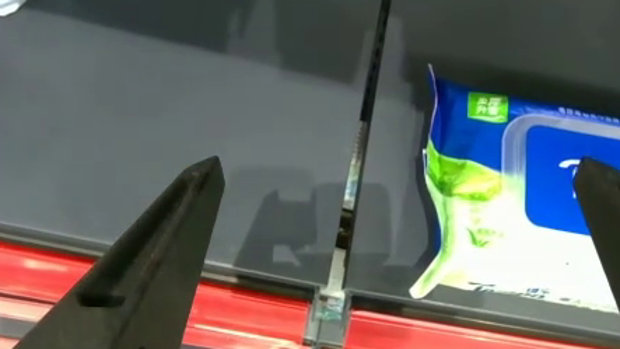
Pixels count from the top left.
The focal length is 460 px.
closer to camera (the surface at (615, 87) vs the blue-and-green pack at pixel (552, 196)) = blue-and-green pack at pixel (552, 196)
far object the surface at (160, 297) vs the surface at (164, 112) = surface at (164, 112)
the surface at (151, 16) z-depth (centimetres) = 31
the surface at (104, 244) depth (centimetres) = 25
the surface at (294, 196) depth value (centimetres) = 26
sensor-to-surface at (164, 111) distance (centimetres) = 28
